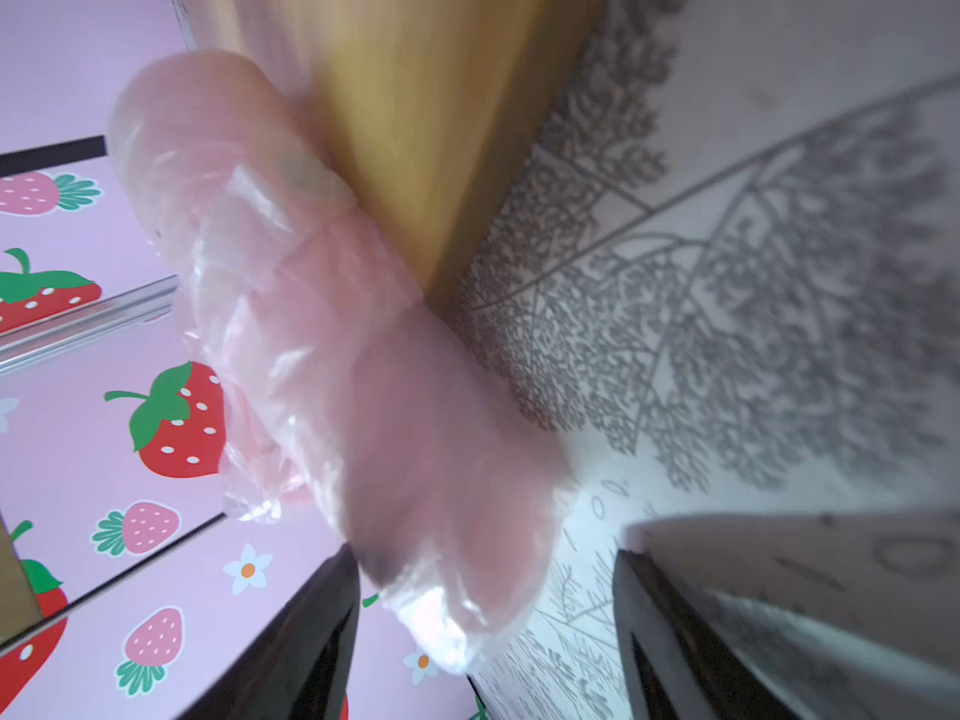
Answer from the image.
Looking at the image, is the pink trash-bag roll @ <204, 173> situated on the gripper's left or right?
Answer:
left
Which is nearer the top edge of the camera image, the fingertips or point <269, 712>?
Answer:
the fingertips
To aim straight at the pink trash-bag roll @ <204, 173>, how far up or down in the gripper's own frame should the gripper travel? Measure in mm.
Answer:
up 81 millimeters
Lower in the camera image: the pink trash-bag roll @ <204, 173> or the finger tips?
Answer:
the finger tips
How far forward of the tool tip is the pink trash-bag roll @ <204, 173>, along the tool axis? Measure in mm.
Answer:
36 millimeters
